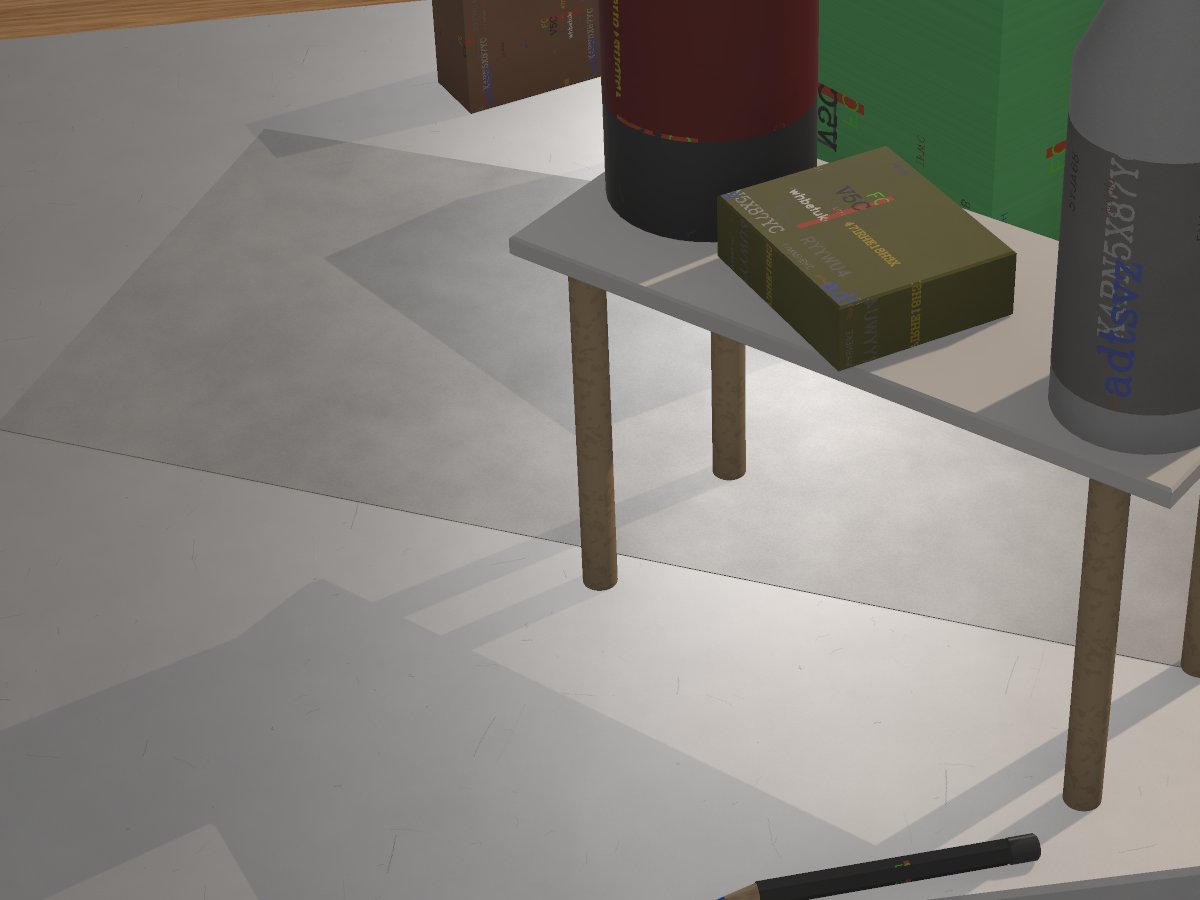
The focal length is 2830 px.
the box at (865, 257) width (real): 7.7 cm
